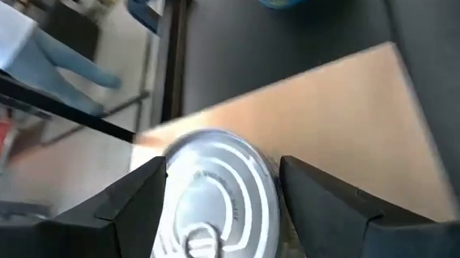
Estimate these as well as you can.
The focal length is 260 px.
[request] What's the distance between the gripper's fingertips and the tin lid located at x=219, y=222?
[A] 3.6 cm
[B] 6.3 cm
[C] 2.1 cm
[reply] [C]
